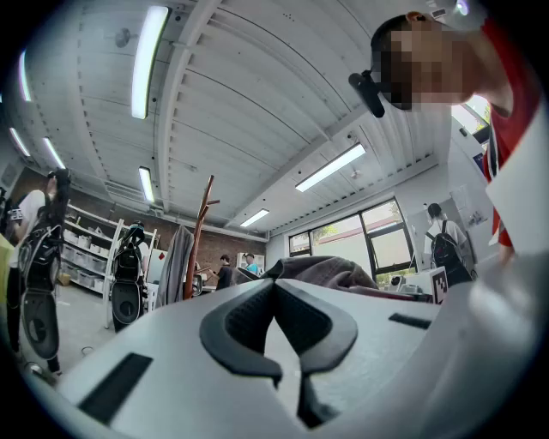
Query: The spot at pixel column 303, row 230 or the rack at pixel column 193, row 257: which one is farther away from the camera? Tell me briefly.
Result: Looks like the spot at pixel column 303, row 230.
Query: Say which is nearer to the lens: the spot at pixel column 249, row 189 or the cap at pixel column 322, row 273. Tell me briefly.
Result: The cap at pixel column 322, row 273 sits closer.
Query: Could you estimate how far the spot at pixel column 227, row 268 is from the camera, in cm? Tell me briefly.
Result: That's 247 centimetres.
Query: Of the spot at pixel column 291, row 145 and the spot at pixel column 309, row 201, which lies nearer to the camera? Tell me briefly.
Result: The spot at pixel column 291, row 145 is nearer.
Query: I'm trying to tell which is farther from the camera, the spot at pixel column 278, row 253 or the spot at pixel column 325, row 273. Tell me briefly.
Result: That's the spot at pixel column 278, row 253.
